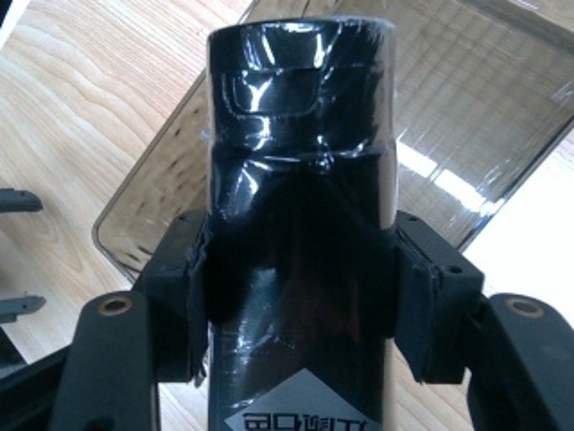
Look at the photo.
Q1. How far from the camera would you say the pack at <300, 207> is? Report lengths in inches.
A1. About 2.9 inches

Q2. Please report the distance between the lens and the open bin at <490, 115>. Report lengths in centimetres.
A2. About 23.6 centimetres

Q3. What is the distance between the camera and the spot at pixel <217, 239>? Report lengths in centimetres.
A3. About 8.2 centimetres

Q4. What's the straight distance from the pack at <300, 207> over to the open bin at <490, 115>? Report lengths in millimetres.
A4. About 207 millimetres

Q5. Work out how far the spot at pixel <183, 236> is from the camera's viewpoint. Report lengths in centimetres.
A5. About 8.6 centimetres

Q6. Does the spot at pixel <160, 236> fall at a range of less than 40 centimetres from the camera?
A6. Yes

